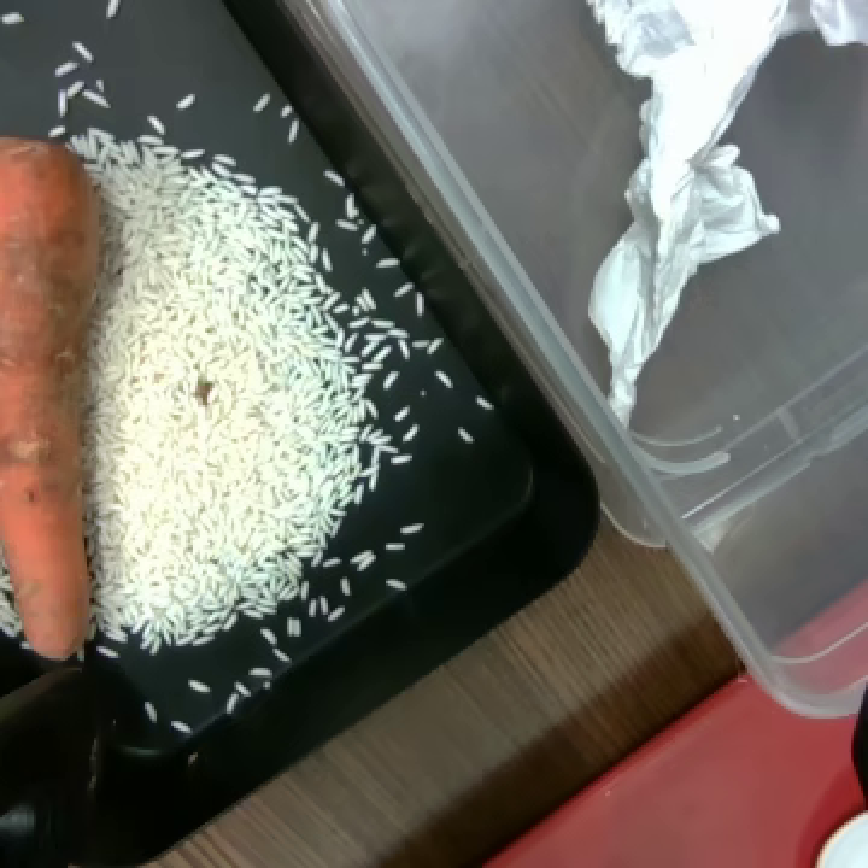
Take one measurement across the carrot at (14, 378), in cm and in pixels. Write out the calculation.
Physical size ≈ 12.3 cm
Edge pixels: (14, 141), (14, 596)
Apparent size = 596 - 141 = 455 px
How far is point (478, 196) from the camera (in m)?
0.236
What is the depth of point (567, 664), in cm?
27.5
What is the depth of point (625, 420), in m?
0.232
